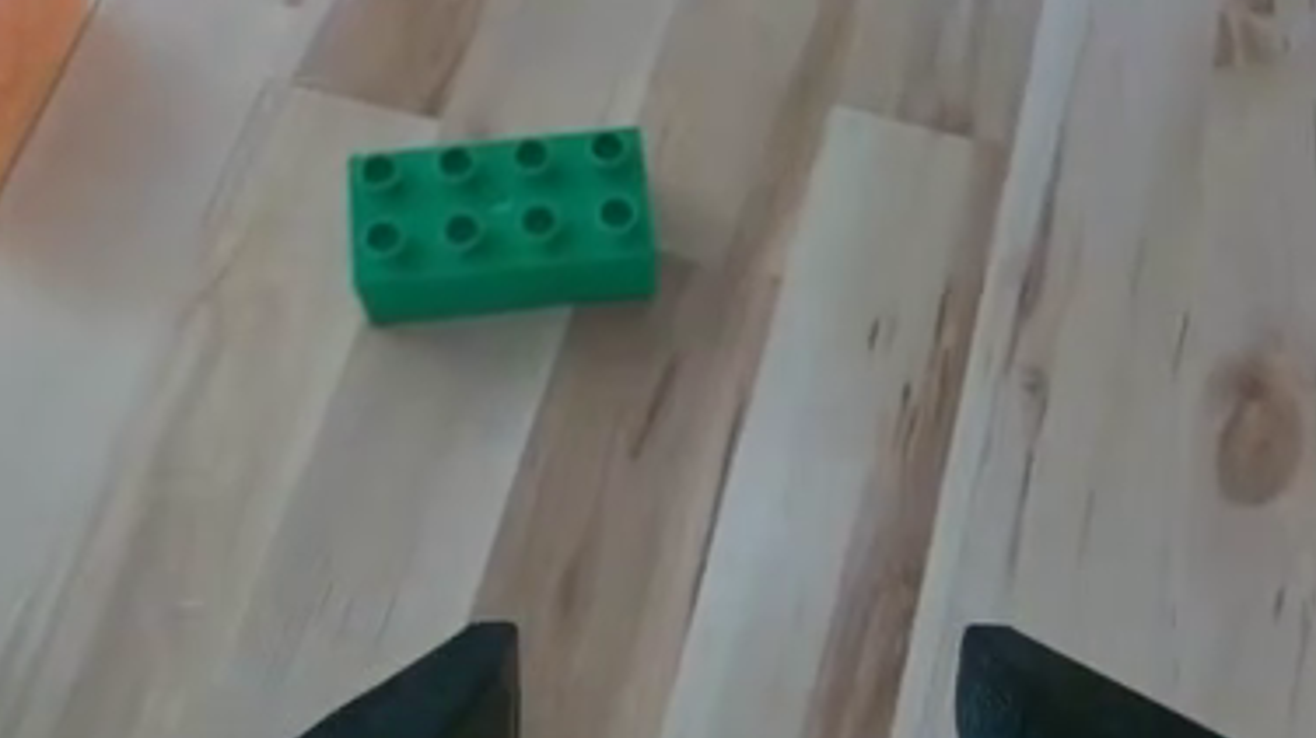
the green block length estimate (cm) = 6.2
the green block_width (cm) = 3.7
the green block depth (cm) = 24.0
